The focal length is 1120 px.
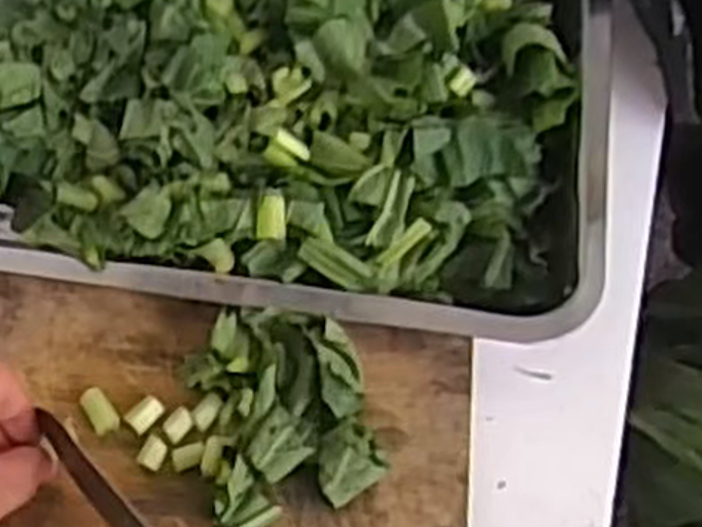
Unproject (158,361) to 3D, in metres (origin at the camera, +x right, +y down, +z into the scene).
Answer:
(-0.089, 0.045, 0.509)

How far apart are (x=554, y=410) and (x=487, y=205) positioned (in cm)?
10.0

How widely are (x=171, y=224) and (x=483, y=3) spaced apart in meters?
0.200

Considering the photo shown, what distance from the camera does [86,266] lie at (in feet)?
1.626

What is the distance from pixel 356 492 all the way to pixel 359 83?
19.2 centimetres

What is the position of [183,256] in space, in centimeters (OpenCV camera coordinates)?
(-7.8, -0.3, 51.2)

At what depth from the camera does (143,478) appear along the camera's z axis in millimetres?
485

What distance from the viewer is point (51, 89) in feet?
1.726

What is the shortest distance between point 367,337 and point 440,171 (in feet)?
0.287

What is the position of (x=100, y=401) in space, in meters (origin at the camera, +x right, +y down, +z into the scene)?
(-0.114, 0.063, 0.495)

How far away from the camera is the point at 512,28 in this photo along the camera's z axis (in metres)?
0.566

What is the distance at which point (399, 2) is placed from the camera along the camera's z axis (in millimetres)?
565

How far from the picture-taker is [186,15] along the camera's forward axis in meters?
0.543

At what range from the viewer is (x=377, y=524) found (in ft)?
1.610

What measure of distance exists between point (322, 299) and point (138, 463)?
112 millimetres

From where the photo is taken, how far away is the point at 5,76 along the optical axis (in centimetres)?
51.6

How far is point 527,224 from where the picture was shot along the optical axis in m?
0.552

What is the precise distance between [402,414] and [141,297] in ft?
0.430
